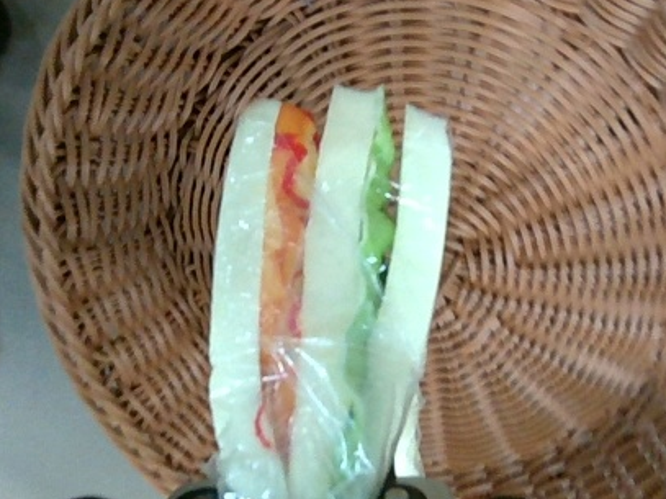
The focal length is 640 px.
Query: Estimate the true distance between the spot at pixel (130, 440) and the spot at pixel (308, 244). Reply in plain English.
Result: 7.5 inches
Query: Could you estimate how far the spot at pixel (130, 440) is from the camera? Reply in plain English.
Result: About 11.2 inches.
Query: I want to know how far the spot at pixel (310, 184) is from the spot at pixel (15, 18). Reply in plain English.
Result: About 8.6 inches apart.
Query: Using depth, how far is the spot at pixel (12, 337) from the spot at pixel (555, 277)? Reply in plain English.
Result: Straight line: 11.3 inches.
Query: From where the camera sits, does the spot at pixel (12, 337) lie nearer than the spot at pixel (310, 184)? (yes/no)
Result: no
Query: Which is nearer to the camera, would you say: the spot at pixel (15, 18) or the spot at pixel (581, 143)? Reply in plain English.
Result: The closer one is the spot at pixel (581, 143).
